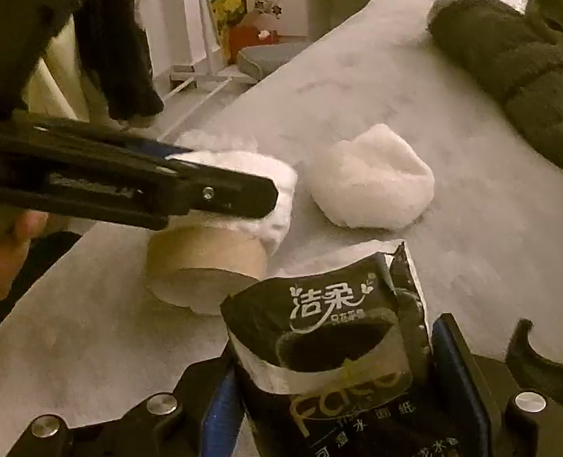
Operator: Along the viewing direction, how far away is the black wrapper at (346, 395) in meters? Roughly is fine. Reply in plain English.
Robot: Roughly 0.09 m.
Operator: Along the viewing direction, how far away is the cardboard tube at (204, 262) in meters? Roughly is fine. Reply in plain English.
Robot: Roughly 0.17 m.
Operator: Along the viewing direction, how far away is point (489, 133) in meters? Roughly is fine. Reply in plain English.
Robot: Roughly 0.31 m.
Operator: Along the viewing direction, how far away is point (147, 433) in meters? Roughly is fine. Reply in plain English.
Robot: Roughly 0.07 m.
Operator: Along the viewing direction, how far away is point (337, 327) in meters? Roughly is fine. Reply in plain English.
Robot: Roughly 0.09 m.
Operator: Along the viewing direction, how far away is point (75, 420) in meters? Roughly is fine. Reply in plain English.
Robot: Roughly 0.16 m.
